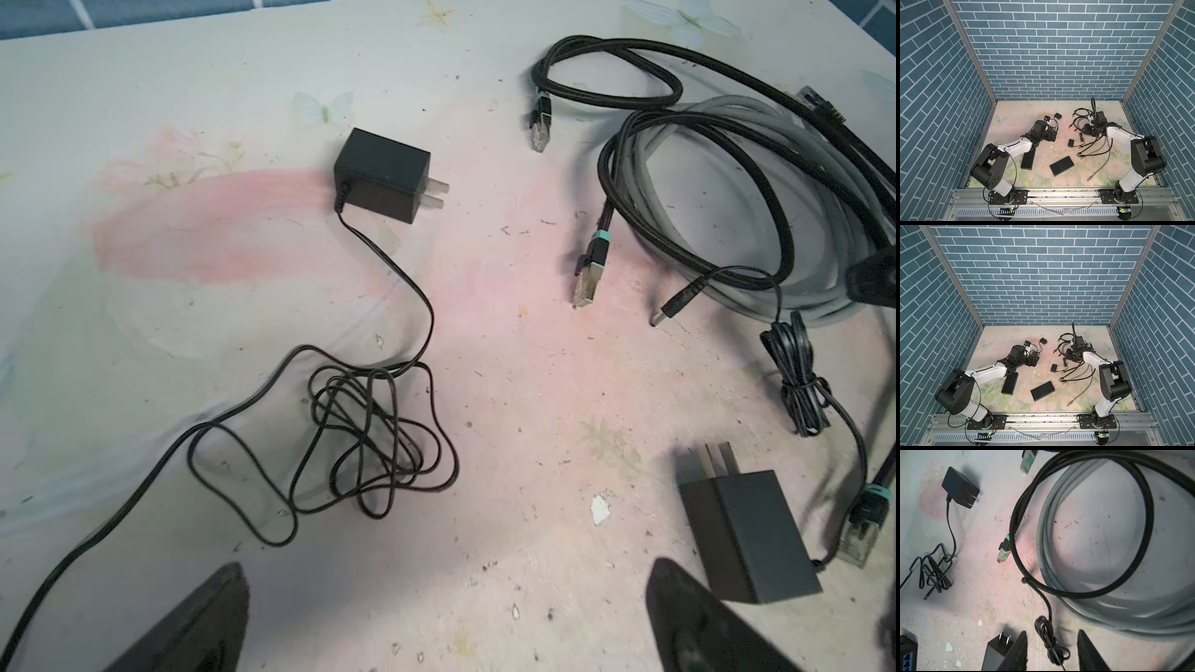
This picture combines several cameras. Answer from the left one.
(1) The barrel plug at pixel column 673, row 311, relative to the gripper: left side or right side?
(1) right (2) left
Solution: 1
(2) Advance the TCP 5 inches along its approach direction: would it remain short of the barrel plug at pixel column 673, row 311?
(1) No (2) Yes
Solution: 2
